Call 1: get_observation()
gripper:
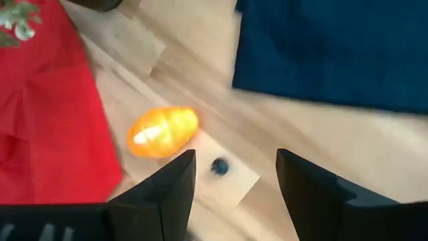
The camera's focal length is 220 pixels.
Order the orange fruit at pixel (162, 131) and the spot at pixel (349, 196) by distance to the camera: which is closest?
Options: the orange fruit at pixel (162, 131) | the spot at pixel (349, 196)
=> the spot at pixel (349, 196)
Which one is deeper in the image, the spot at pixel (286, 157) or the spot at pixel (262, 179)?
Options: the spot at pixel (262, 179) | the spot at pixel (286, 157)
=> the spot at pixel (262, 179)
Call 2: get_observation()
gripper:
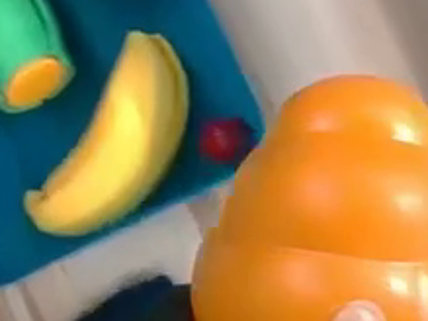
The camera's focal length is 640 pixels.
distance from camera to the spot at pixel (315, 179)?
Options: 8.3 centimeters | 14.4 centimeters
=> 8.3 centimeters
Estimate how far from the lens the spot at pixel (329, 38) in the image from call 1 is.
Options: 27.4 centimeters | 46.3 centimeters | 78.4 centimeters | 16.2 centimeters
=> 16.2 centimeters
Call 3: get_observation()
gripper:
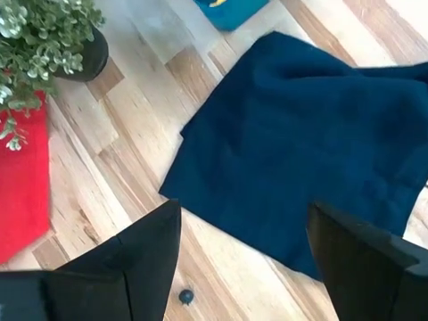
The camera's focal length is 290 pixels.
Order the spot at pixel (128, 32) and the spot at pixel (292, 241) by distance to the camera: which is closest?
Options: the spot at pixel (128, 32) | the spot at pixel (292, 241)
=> the spot at pixel (292, 241)
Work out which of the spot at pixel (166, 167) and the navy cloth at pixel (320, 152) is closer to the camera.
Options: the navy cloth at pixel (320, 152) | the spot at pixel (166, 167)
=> the navy cloth at pixel (320, 152)
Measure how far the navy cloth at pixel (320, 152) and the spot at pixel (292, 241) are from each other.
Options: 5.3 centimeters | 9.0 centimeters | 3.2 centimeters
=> 9.0 centimeters
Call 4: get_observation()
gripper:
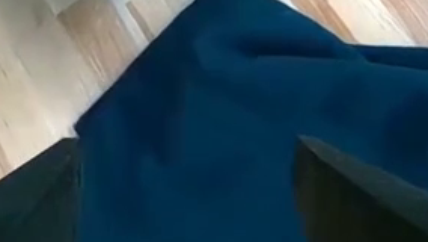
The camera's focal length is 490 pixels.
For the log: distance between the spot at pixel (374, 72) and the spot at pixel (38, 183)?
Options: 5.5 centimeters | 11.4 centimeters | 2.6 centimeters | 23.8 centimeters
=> 23.8 centimeters
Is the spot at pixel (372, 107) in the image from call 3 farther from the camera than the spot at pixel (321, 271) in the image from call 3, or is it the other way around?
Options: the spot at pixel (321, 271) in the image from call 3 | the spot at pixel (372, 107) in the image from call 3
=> the spot at pixel (372, 107) in the image from call 3
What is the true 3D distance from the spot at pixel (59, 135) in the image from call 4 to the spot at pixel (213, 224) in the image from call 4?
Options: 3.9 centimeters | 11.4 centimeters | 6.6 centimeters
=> 11.4 centimeters
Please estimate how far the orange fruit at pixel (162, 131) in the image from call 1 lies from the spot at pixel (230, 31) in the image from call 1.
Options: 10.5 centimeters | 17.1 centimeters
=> 10.5 centimeters
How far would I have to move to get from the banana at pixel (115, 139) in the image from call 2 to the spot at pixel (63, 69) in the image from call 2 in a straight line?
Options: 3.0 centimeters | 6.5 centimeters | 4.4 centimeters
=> 4.4 centimeters
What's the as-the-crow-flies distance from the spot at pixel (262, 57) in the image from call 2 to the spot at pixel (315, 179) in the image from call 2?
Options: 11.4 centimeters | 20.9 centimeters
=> 20.9 centimeters
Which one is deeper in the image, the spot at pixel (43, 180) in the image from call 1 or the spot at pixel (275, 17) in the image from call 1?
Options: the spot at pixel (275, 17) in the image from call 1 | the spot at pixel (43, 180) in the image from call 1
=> the spot at pixel (43, 180) in the image from call 1
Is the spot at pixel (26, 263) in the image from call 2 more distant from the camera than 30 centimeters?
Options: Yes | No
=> No
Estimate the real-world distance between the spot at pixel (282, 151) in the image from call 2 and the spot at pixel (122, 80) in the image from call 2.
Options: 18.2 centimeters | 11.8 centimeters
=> 18.2 centimeters
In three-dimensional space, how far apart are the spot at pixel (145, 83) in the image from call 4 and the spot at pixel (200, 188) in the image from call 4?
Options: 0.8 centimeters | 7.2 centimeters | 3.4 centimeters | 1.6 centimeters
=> 7.2 centimeters
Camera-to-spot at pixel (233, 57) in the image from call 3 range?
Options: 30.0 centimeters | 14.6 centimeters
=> 30.0 centimeters
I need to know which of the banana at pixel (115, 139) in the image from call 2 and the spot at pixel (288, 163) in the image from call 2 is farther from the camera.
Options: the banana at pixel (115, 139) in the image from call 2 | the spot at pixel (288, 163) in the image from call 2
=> the banana at pixel (115, 139) in the image from call 2
